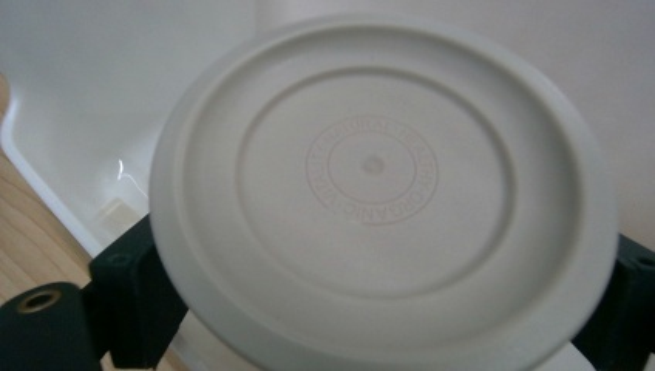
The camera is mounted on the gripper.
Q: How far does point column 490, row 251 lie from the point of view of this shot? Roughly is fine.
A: 7 cm
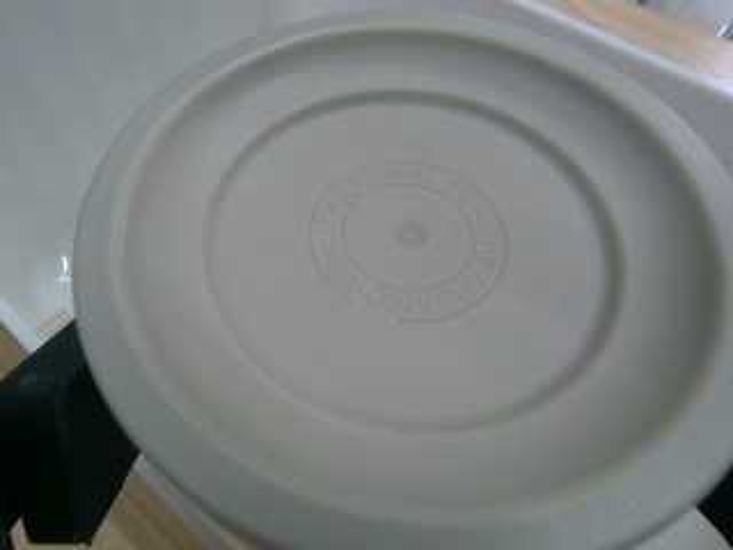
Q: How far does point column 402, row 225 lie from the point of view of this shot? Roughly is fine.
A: 8 cm
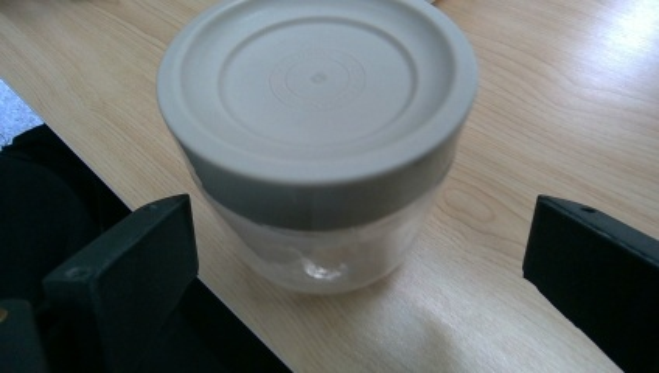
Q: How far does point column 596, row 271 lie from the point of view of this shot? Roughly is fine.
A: 7 cm
